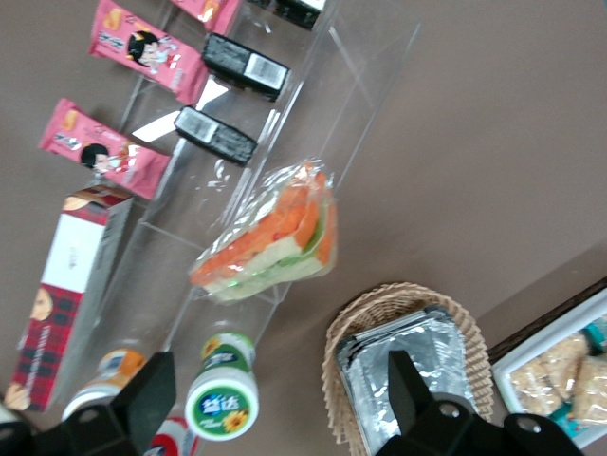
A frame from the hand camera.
The camera's distance to point x=244, y=88 comes out to 34.2 cm.
The z-distance from the camera to point x=167, y=359 is 13.3 cm.
Of the two, point x=225, y=304 and point x=534, y=330, the farther is point x=534, y=330.
The vector from point x=167, y=359 to point x=101, y=296 has a length of 39.1 cm.
Point x=178, y=429 is at a depth of 34.8 cm.
Measured in 3D, the distance from point x=262, y=245 to point x=225, y=304 is 12.2 cm.
